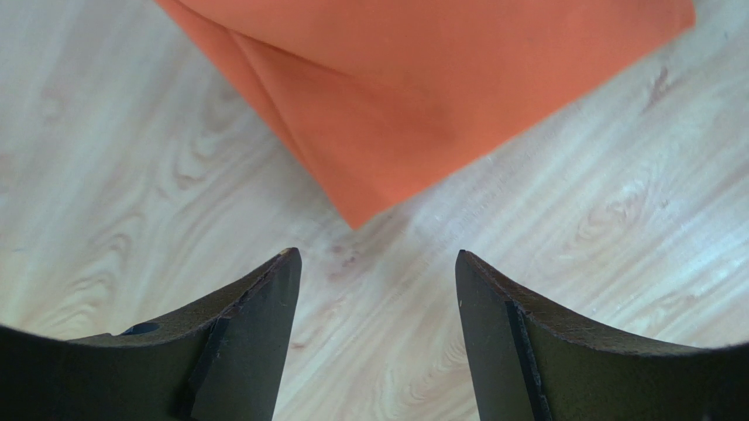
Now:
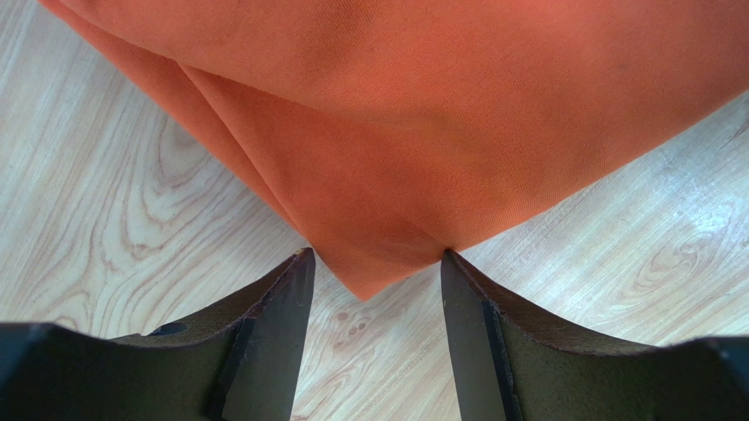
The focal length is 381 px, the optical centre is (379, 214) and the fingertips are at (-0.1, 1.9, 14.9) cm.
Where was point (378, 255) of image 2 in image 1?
[366, 191]
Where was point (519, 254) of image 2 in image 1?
[479, 201]
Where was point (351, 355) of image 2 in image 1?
[343, 287]
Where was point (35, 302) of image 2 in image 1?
[102, 220]
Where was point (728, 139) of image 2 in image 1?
[637, 114]
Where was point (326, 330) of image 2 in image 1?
[323, 261]
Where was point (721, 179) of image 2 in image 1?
[637, 147]
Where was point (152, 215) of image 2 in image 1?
[198, 152]
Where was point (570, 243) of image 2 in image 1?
[520, 196]
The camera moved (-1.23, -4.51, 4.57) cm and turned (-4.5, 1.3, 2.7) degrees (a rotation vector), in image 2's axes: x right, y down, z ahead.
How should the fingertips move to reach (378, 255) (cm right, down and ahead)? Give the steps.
In image 1: (366, 191)
Lens distortion: small
With the camera's turn undone = (366, 191) rotated by (4.5, -1.3, -2.7) degrees = (355, 162)
Disparity in y = 162 - 255 = -93 px
Pixels from centre = 162 - 214 = -52 px
Depth = (focal length · move down - pixels from centre · move ahead) / disparity = (381 · (-4.51) - (-52) · 4.57) / (-93) = (-1718.31 - (-237.64)) / (-93) = -1480.67 / (-93) = 15.9 cm
Right of the camera = (x - centre x) · depth / focal length = (378 - 379) · 15.9 / 381 = 0.0 cm
Down from the camera = (y - centre y) · depth / focal length = (255 - 214) · 15.9 / 381 = 1.7 cm
Offset = (right, down, depth) - fingertips = (0.0, 1.7, 15.9) - (-0.1, 1.9, 14.9) = (0.1, -0.2, 1.0) cm
Between the fingers? maybe
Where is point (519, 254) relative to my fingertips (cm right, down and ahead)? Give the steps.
In image 1: (479, 201)
Lens distortion: small
With the camera's turn undone = (479, 201) rotated by (4.5, -1.3, -2.7) degrees = (469, 167)
Disparity in y = 167 - 254 = -87 px
Pixels from centre = 167 - 214 = -47 px
Depth = (focal length · move down - pixels from centre · move ahead) / disparity = (381 · (-4.51) - (-47) · 4.57) / (-87) = (-1718.31 - (-214.79)) / (-87) = -1503.52 / (-87) = 17.3 cm
Right of the camera = (x - centre x) · depth / focal length = (519 - 379) · 17.3 / 381 = 6.4 cm
Down from the camera = (y - centre y) · depth / focal length = (254 - 214) · 17.3 / 381 = 1.8 cm
Offset = (right, down, depth) - fingertips = (6.4, 1.8, 17.3) - (-0.1, 1.9, 14.9) = (6.5, -0.1, 2.4) cm
Between the fingers? no
